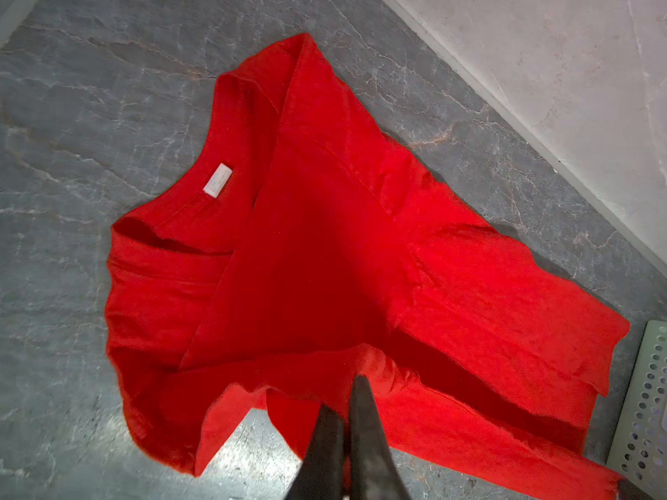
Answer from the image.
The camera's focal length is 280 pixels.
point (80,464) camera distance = 224 millimetres
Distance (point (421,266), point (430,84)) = 192 millimetres
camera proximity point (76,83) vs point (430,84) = point (76,83)
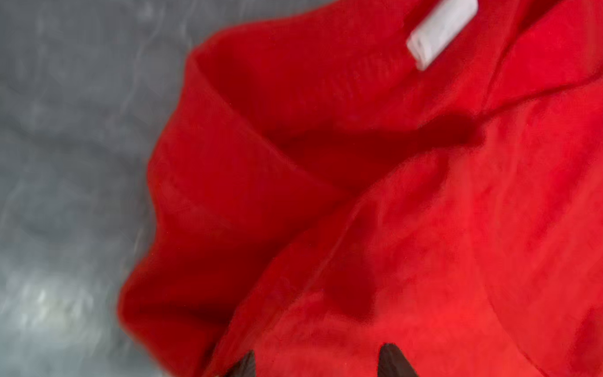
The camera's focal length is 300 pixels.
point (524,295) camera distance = 134 millimetres
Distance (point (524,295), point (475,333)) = 31 millimetres
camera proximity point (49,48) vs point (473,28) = point (49,48)
